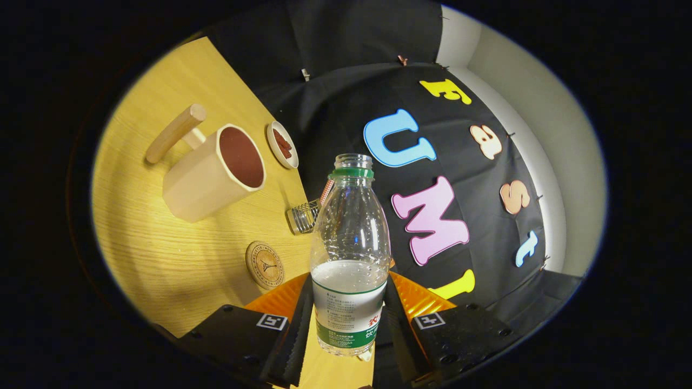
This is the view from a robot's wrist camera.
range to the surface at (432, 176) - 72.5 cm
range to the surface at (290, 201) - 50.3 cm
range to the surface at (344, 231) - 10.8 cm
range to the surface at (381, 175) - 73.9 cm
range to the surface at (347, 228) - 10.8 cm
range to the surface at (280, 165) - 55.7 cm
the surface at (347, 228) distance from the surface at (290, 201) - 43.2 cm
